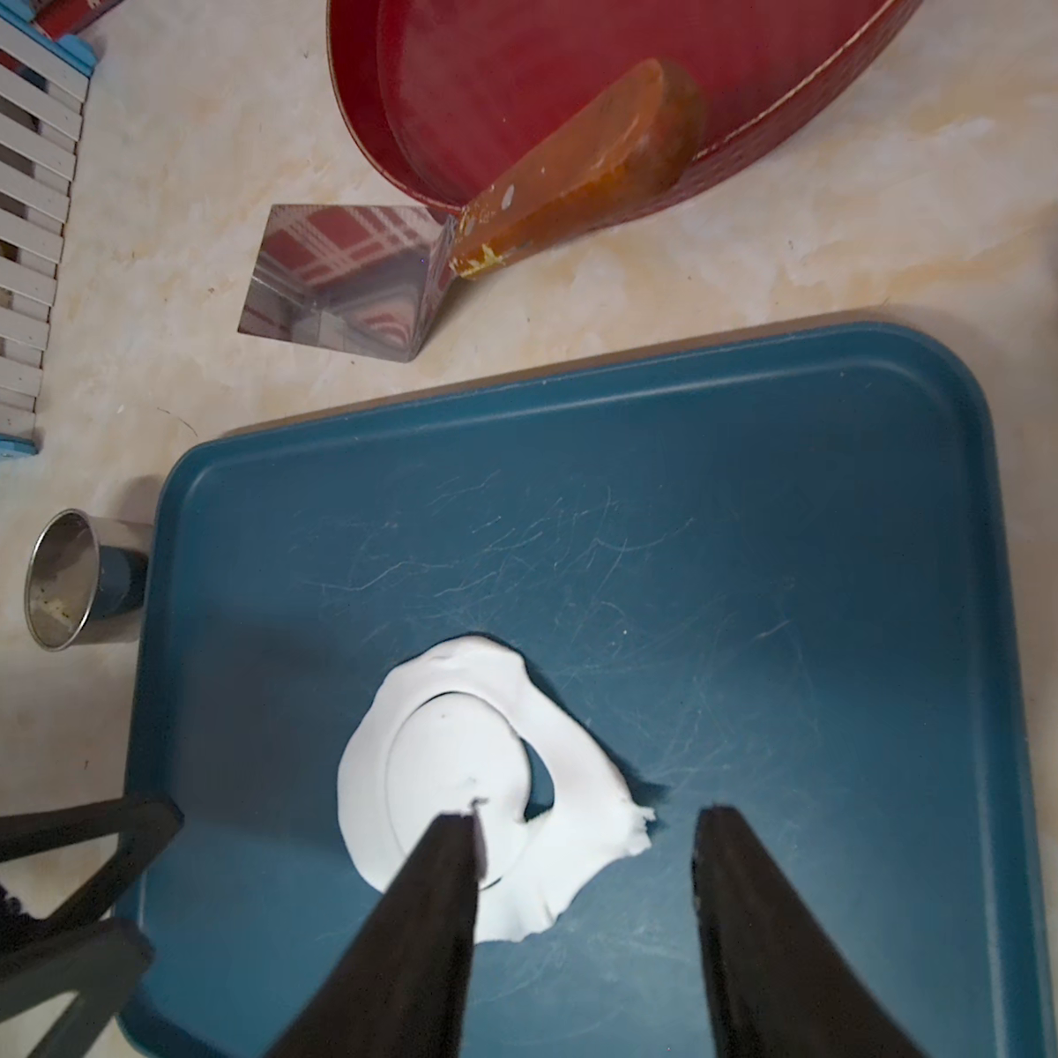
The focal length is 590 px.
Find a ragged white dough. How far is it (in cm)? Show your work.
Location: (422, 765)
Opposite edges: (380, 687), (561, 911)
Apparent size = sqrt((561 - 380)**2 + (911 - 687)**2) = 288 px
Physical size ~ 10.3 cm
Distance from the camera = focal length * physical size / apparent size = 590 * 10.3 / 288 = 21.1 cm
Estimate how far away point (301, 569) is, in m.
0.276
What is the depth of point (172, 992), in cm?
27.2
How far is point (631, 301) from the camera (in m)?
0.229
